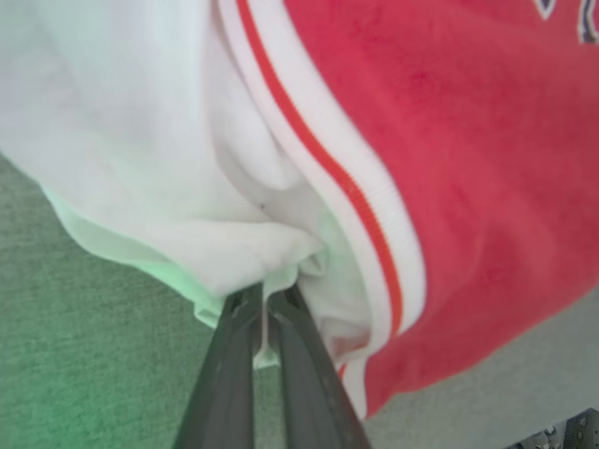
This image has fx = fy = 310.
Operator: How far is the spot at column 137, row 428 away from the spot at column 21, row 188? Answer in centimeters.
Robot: My estimate is 7.4cm.
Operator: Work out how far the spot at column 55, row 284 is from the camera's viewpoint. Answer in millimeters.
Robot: Looks like 68mm.
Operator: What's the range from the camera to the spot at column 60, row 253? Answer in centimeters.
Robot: That's 6.7cm.
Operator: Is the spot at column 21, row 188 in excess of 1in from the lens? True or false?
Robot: true
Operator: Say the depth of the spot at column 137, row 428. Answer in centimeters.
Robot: It's roughly 8.5cm from the lens.
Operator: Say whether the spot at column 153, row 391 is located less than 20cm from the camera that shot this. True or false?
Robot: true
